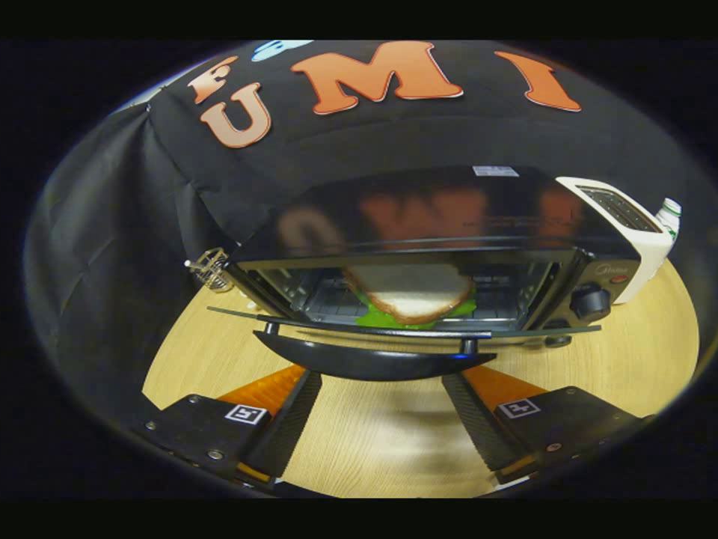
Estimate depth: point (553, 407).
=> 5.6 cm.
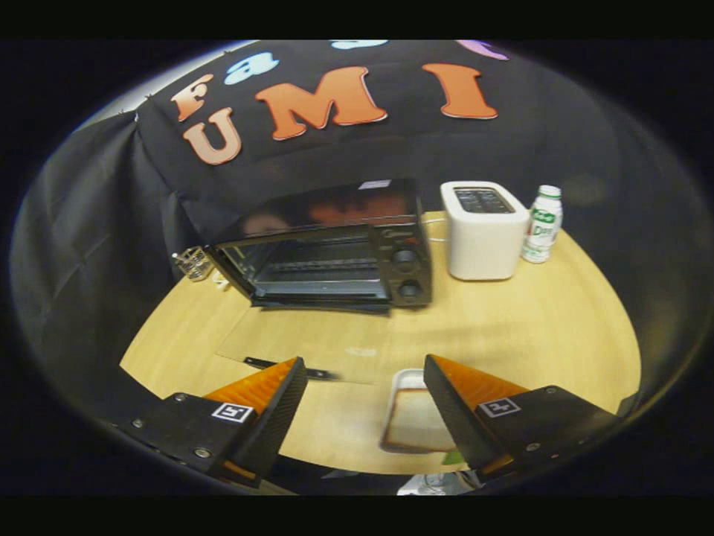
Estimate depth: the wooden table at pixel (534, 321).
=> 30.0 cm.
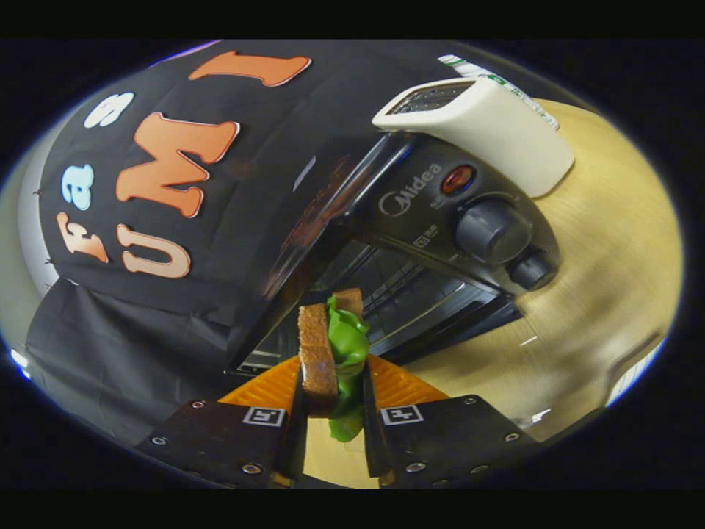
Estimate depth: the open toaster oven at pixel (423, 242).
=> 10.6 cm.
